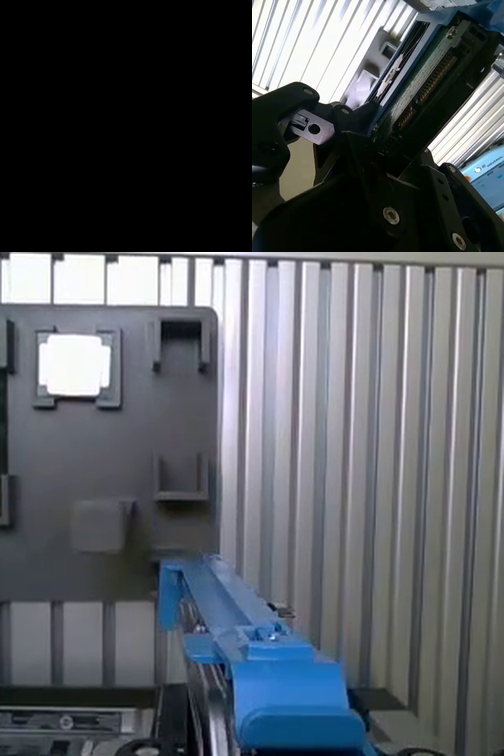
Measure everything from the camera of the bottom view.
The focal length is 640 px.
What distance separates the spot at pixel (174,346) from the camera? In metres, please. around 0.465 m
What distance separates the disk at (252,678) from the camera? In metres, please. around 0.112 m
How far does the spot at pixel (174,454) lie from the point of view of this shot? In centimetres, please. around 46.9 cm
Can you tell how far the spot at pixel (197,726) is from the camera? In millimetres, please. around 117 mm
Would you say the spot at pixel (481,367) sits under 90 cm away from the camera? yes
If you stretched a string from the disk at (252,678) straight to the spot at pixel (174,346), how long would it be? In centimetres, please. around 38.6 cm
